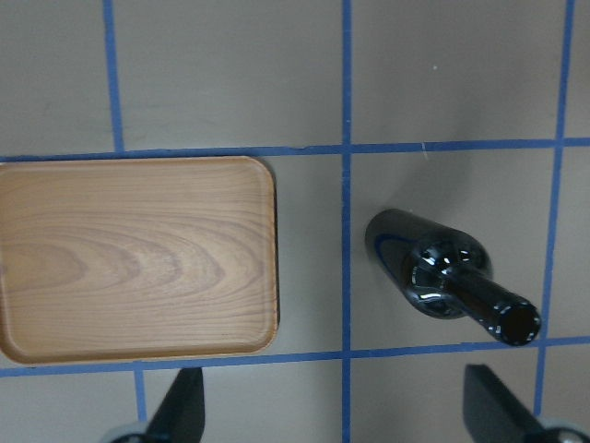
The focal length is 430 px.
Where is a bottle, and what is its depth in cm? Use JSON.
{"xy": [439, 267], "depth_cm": 32.0}
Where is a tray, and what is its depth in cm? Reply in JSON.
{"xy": [134, 258], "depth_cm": 47.1}
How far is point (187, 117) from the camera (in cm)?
45.2
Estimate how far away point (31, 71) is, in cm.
43.6
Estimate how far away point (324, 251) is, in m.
0.485
